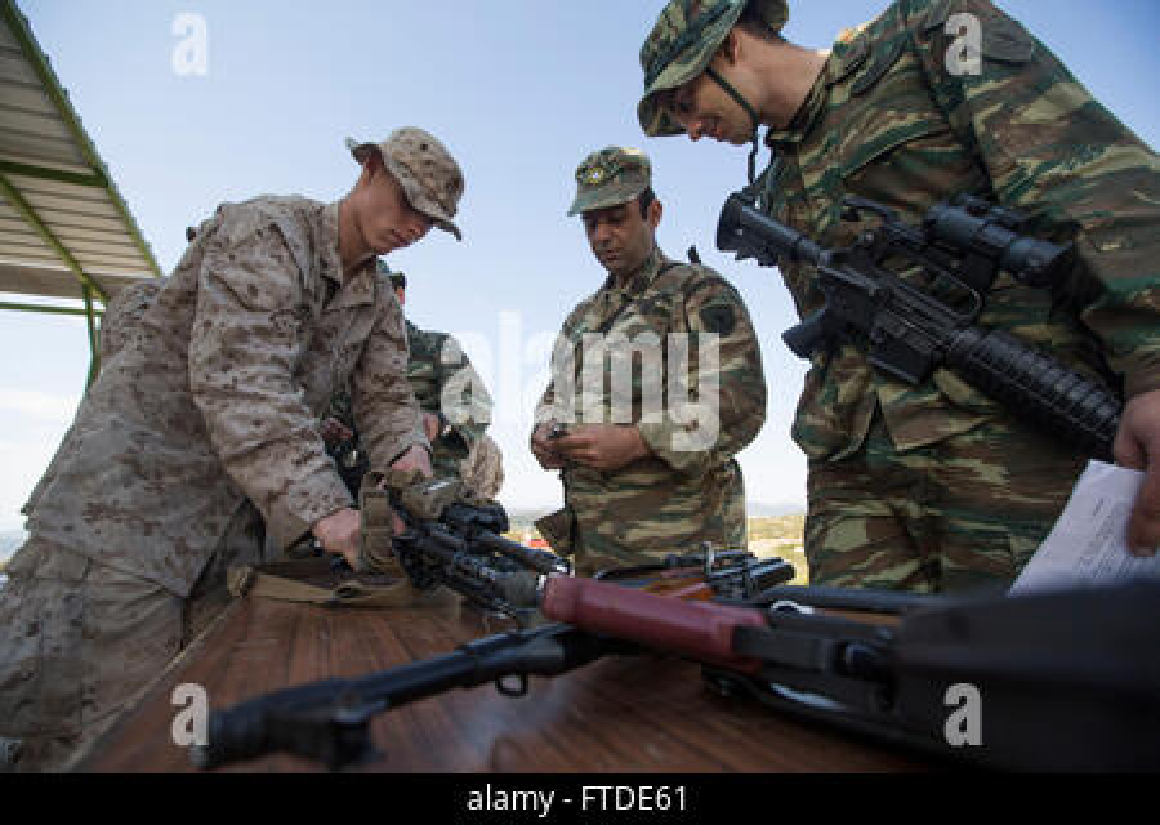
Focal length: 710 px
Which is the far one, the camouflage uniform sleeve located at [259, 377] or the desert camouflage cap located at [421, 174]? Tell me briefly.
the desert camouflage cap

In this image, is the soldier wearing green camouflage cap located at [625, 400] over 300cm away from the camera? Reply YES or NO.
NO.

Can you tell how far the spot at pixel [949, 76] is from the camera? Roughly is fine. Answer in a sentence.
It's 95cm away.

